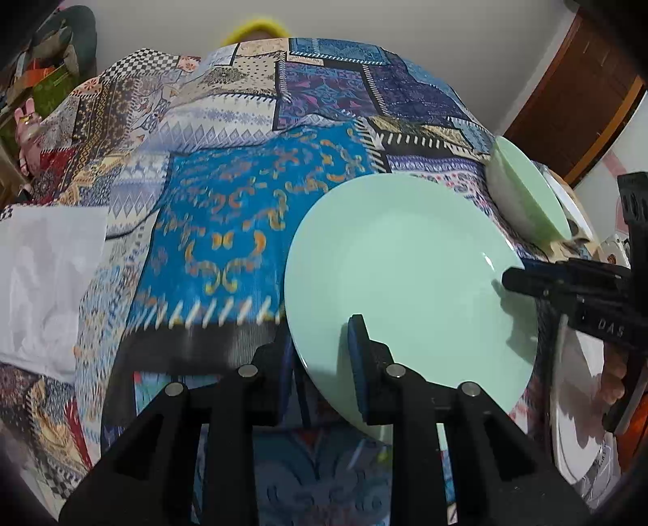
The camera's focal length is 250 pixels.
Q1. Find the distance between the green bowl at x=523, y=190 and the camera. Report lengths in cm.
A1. About 16.2 centimeters from the camera.

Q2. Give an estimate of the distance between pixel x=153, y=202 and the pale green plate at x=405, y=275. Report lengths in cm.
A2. Looks like 28.3 centimeters.

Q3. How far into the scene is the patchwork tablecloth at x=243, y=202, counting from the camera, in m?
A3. Around 0.155 meters.

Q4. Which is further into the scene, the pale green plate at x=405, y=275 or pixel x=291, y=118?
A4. Pixel x=291, y=118 lies farther out.

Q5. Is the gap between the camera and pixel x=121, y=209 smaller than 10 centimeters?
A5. Nope.

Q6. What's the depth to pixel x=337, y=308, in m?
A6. Estimated at 0.125 meters.

